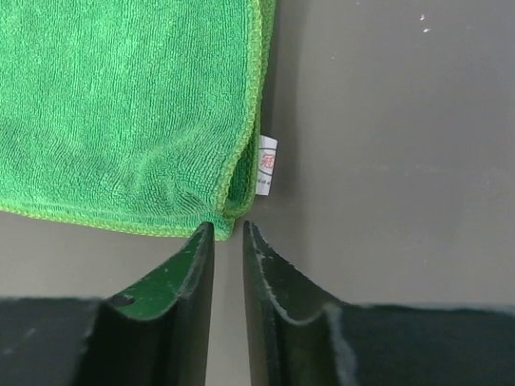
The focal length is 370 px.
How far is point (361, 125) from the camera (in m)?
0.155
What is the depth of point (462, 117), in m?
0.146
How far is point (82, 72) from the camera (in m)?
0.179
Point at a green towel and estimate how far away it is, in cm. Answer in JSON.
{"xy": [99, 71], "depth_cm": 17.6}
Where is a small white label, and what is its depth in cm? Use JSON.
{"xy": [268, 144], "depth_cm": 16.4}
